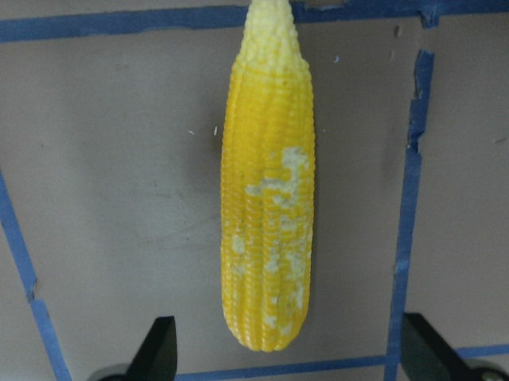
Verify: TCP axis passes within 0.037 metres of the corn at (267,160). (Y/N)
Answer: N
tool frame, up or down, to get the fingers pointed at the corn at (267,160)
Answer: up
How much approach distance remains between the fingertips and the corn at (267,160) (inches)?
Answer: 0.5 inches
